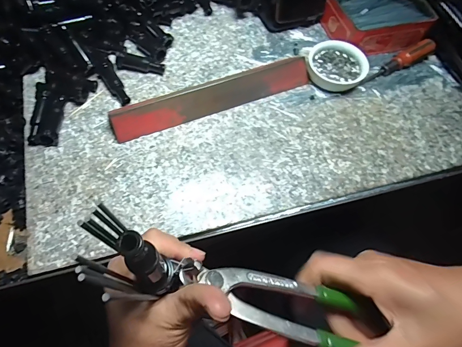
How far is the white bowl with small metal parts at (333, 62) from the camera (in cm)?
41.9
